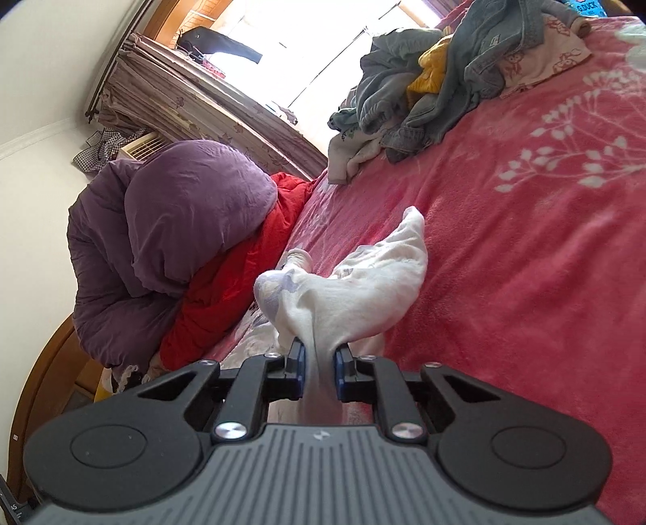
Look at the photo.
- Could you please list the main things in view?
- Bed, clothes, bedding, curtains, window, white sock-like item, gripper
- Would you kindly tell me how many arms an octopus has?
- An octopus has eight arms.
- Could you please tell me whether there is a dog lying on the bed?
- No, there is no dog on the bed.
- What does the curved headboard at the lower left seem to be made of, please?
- It seems to be made of brown wood.
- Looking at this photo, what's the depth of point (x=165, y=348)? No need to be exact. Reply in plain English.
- The depth is 74 cm.
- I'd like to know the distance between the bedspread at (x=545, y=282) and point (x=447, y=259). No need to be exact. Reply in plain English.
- I get 9 cm.
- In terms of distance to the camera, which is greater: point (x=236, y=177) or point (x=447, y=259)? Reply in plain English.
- Point (x=236, y=177) is the more distant one.
